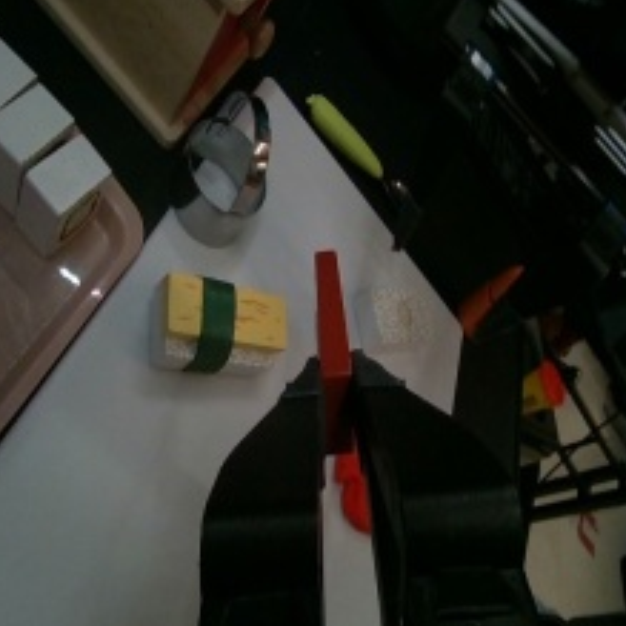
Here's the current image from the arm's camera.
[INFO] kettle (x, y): no kettle in view
[INFO] metal cup pixel: <230, 161>
[INFO] the spot at <78, 61> observed depth (cm): 29
